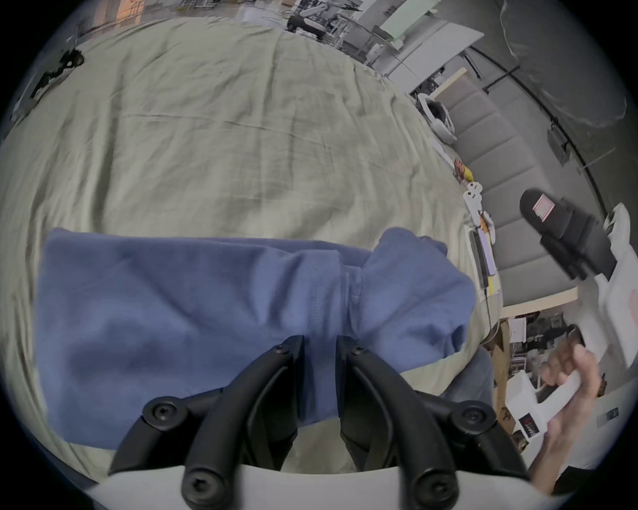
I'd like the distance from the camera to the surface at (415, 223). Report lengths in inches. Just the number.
10

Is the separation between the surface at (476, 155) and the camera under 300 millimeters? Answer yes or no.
no

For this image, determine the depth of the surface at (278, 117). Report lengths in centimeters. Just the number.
18

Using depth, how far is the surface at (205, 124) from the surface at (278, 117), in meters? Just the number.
0.08

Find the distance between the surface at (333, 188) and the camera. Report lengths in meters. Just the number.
0.19

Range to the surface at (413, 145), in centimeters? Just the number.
37

